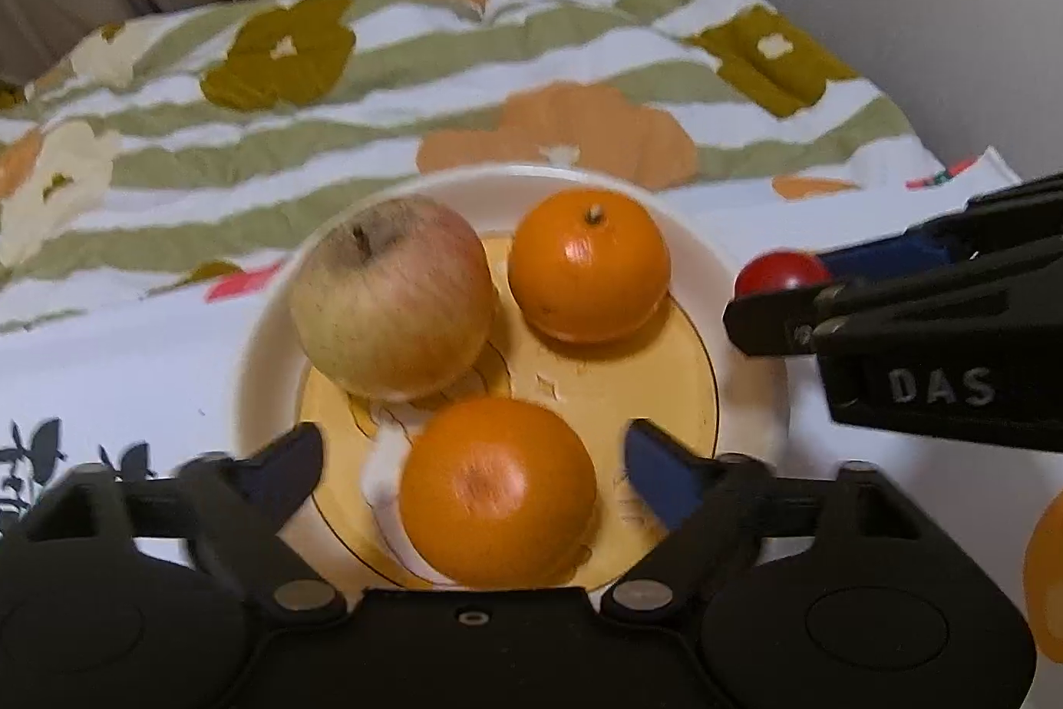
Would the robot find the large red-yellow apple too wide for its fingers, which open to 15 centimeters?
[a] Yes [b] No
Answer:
[b] No
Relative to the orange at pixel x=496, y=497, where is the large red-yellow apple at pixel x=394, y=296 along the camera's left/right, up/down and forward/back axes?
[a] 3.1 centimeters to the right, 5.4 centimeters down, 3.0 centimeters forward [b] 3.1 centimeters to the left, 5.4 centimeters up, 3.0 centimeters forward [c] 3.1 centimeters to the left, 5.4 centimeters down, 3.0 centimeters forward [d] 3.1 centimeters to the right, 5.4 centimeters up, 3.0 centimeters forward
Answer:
[b] 3.1 centimeters to the left, 5.4 centimeters up, 3.0 centimeters forward
